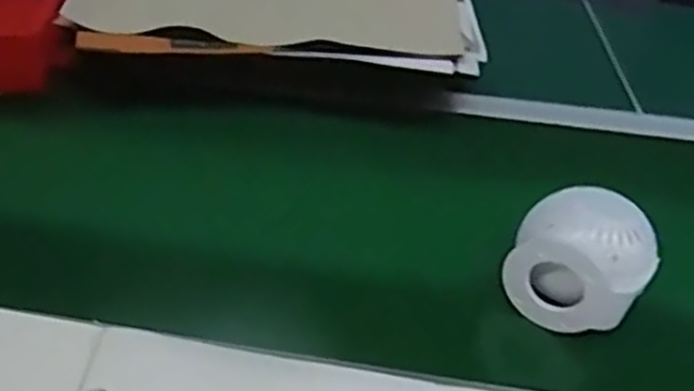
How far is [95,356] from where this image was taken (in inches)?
21.86

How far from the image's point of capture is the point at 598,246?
0.658 m

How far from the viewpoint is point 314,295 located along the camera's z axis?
757 mm

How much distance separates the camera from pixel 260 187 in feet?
2.387

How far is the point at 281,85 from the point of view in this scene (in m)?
0.918

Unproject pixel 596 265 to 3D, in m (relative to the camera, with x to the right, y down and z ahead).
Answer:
(0.194, 0.058, 0.652)

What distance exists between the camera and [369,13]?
1110 mm

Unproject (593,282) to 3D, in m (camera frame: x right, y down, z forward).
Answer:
(0.190, 0.071, 0.646)

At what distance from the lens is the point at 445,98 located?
0.973 m

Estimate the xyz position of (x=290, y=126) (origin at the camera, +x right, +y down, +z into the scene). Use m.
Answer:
(-0.064, -0.072, 0.794)

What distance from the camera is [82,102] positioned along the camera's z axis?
85.2 centimetres

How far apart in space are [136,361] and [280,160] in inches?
10.78

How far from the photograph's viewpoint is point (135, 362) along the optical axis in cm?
55.5
